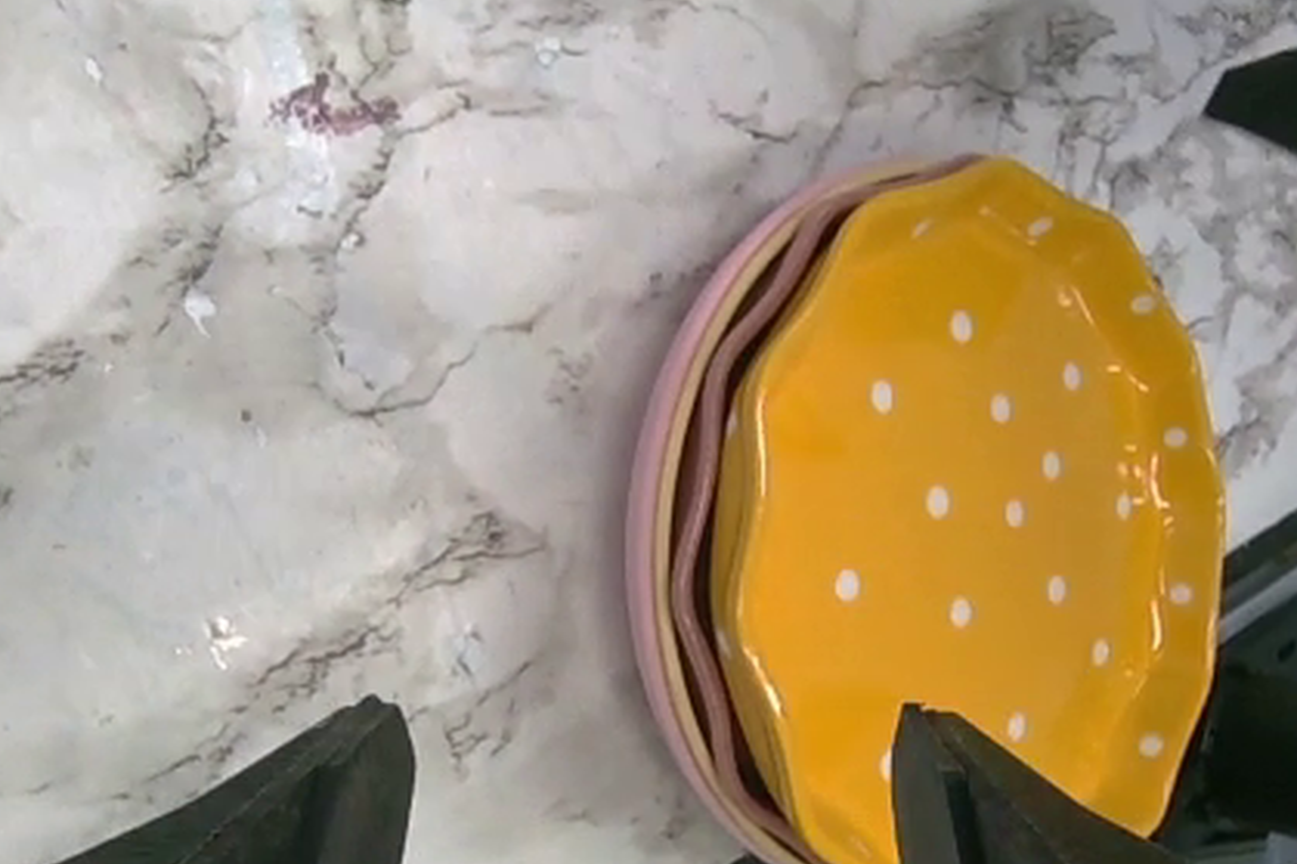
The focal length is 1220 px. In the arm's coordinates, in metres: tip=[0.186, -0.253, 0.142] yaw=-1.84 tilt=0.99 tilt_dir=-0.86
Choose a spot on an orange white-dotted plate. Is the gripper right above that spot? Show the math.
Orange white-dotted plate: pixel (973, 509)
Spot straight below the gripper: (260, 624)
Error right in the picture ≈ 0.169 m
Error up in the picture ≈ 0.021 m
Picture right, in the arm's axes = (cos(yaw), sin(yaw)) = (cos(-1.84), sin(-1.84)) = (-0.266, -0.964)
Picture up, in the arm's axes = (-sin(yaw), cos(yaw)) = (0.964, -0.266)
Move = error right · picture right + error up · picture up = 0.169 · (-0.266, -0.964) + 0.021 · (0.964, -0.266) = (-0.025, -0.169) m
Target = tip + move = (0.186, -0.253) + (-0.025, -0.169) = (0.161, -0.422) m
Distance to move = √((-0.025)² + (-0.169)²) = 0.171 m
Lined up (within 0.02 m)? 0.171 ≥ 0.02, so no
